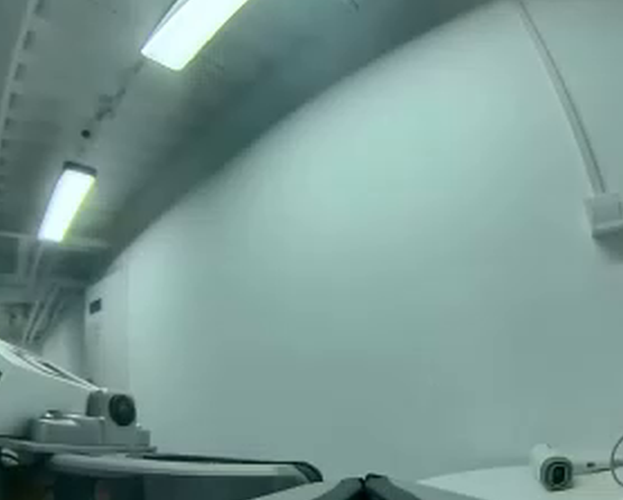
What is the range offset of the point at column 61, row 297 behind the point at column 339, row 393?
=> 2.589 metres
which of the hair dryer near column 556, row 471 and the point at column 420, row 108 does the camera see from farther away
=> the point at column 420, row 108
How far from the camera would you say the point at column 231, row 306 is?
=> 1.564 metres
Is distance camera to the point at column 402, row 34 smaller than 3 metres? Answer yes or no.
=> yes
What distance separates the point at column 229, row 117 from the camera?
=> 1.925 metres
Tell me the distance between the camera and the point at column 574, row 137.
=> 0.711 metres
